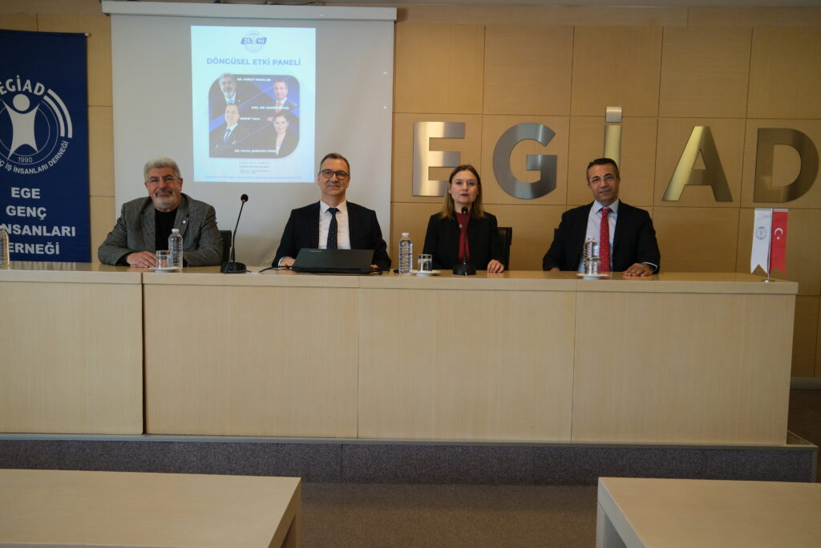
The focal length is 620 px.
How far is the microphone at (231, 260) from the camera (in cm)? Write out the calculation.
Opposite edges: (242, 194), (239, 273)
Actual size across the line of sight ≈ 36.6 cm
Apparent size = sqrt((242 - 239)^2 + (273 - 194)^2) = 79 px
Distance from the camera = focal length * actual size / apparent size = 620 * 36.6 / 79 = 287.2 cm
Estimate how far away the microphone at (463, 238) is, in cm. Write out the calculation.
Opposite edges: (464, 207), (464, 274)
Actual size across the line of sight ≈ 31.7 cm
Apparent size = 274 - 207 = 67 px
Distance from the camera = focal length * actual size / apparent size = 620 * 31.7 / 67 = 293.3 cm
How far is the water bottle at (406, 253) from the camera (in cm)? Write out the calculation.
Opposite edges: (406, 232), (405, 274)
Actual size across the line of sight ≈ 19.6 cm
Apparent size = sqrt((406 - 405)^2 + (274 - 232)^2) = 42 px
Distance from the camera = focal length * actual size / apparent size = 620 * 19.6 / 42 = 289.3 cm
